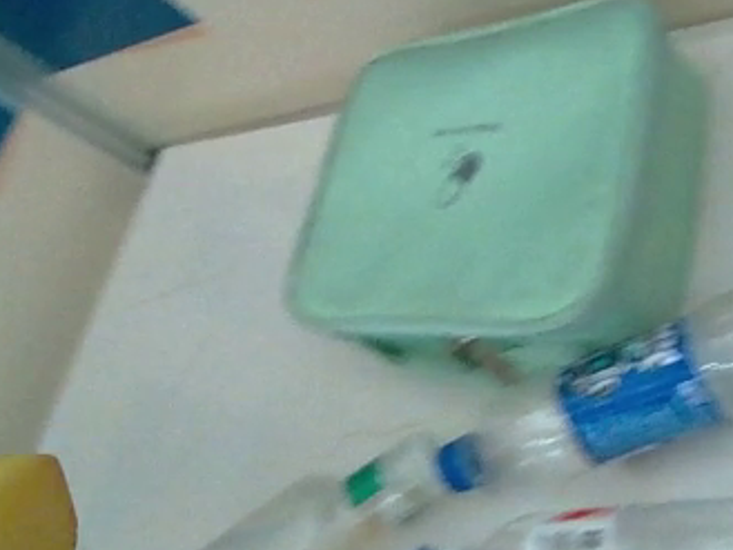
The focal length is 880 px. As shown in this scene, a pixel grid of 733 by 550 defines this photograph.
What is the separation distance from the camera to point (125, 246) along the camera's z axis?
97.5cm

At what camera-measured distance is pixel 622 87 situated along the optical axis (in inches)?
19.21

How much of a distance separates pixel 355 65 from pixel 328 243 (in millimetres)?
250

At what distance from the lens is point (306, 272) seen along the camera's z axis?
23.79 inches

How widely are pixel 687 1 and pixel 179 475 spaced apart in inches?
21.28

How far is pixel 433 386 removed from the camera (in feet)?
1.996

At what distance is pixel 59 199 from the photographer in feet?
3.313

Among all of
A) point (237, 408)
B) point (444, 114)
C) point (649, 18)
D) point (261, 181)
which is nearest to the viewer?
point (649, 18)

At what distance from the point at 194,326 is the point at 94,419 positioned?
0.442ft

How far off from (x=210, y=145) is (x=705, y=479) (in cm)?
65.2

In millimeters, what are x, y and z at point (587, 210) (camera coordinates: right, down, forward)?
(121, -35, 471)

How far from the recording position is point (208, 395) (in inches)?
30.36

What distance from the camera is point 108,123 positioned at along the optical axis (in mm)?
1030

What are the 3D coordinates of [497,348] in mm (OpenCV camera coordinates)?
(75, 41, 500)

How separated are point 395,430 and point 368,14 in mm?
335

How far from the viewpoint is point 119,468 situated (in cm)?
80.9

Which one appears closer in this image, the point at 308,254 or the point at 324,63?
the point at 308,254

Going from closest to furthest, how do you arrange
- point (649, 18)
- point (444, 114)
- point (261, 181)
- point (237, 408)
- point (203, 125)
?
point (649, 18)
point (444, 114)
point (237, 408)
point (261, 181)
point (203, 125)

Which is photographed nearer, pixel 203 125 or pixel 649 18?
pixel 649 18

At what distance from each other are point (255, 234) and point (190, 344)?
11.2cm

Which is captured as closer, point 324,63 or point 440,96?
point 440,96

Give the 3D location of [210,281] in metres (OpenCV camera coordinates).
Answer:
(-0.141, 0.004, 0.841)

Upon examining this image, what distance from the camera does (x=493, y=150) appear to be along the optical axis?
1.771 feet
